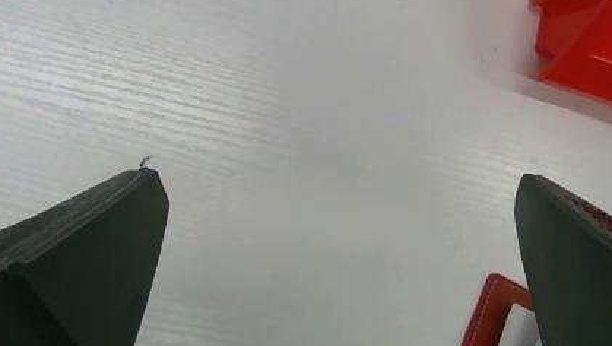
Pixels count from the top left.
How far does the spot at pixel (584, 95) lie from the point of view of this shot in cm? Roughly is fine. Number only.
35
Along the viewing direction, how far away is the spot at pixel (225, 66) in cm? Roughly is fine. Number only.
31
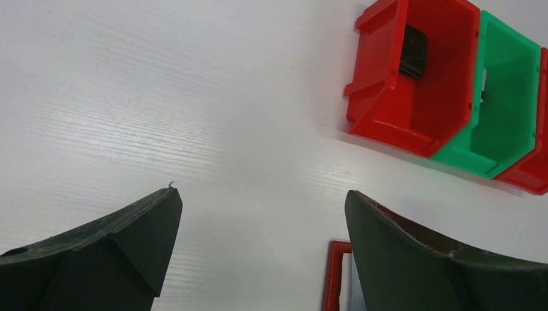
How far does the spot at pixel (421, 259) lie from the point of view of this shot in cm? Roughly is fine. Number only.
7
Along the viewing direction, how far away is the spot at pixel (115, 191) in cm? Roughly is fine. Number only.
26
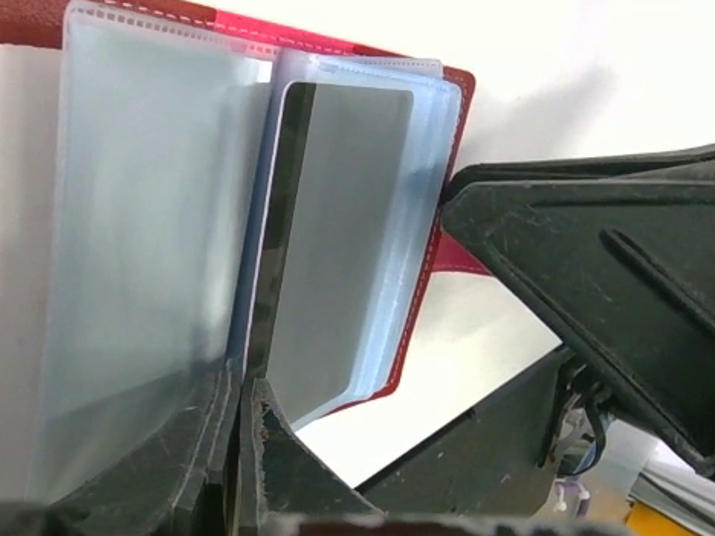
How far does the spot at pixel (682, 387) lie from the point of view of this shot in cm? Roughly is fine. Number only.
16
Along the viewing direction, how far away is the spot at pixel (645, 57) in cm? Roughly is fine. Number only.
31
